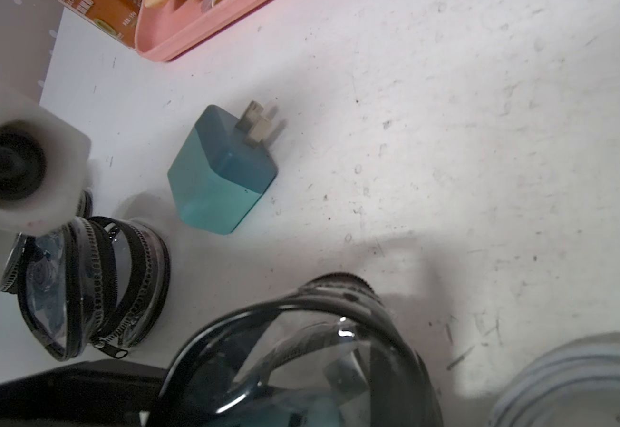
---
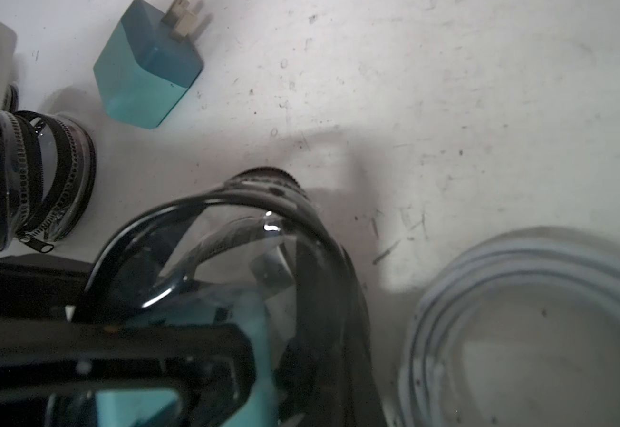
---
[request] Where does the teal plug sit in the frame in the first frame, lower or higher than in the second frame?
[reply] lower
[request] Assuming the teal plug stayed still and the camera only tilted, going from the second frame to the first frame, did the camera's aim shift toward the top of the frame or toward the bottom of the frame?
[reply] toward the top of the frame
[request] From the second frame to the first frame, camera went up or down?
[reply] up
